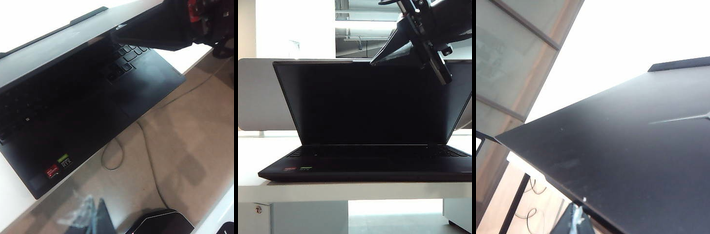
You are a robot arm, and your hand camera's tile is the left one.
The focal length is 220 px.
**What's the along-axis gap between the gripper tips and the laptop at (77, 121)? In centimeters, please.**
25.8

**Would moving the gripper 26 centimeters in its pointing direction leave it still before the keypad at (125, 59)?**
Yes

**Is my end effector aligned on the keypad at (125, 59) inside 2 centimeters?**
No

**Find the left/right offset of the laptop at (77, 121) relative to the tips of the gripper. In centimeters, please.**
left 5.8

